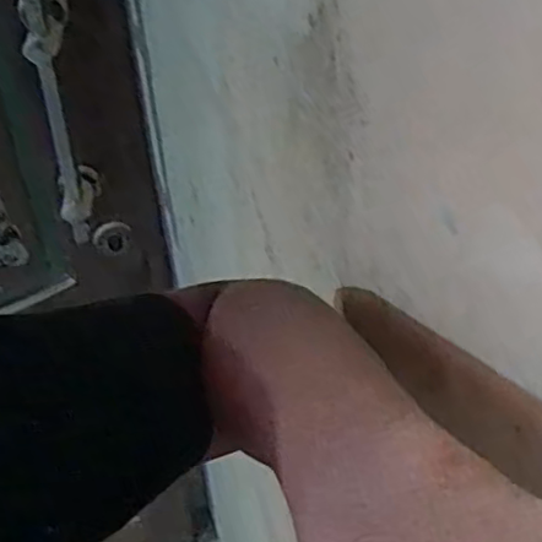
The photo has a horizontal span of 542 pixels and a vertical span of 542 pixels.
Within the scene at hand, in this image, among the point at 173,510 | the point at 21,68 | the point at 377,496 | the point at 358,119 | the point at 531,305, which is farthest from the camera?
the point at 173,510

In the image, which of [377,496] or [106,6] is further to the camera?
[106,6]

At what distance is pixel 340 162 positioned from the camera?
392 mm

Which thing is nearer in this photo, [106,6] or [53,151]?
[106,6]

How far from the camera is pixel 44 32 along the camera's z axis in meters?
0.805

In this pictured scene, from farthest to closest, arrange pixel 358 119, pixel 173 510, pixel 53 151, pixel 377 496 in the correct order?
pixel 173 510
pixel 53 151
pixel 358 119
pixel 377 496

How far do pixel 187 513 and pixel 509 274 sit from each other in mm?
1459

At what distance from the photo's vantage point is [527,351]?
26.4 centimetres

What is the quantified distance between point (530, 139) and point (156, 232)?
0.825 metres

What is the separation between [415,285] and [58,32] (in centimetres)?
63.3

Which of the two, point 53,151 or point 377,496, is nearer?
point 377,496

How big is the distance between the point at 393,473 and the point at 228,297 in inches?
7.99

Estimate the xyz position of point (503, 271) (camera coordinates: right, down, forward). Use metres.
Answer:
(0.079, 0.000, 0.267)

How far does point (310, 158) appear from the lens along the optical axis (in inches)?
17.45

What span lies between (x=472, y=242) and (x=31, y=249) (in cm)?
81.7

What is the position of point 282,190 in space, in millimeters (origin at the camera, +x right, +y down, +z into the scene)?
(8, -52, 519)

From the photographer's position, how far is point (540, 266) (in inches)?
9.63

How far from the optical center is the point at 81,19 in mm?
824

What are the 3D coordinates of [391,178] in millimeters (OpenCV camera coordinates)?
(51, -39, 335)

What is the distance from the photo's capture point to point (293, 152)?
0.485 metres

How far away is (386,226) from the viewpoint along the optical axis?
0.352 meters

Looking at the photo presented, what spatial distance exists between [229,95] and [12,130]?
1.263 feet

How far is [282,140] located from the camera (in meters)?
0.500
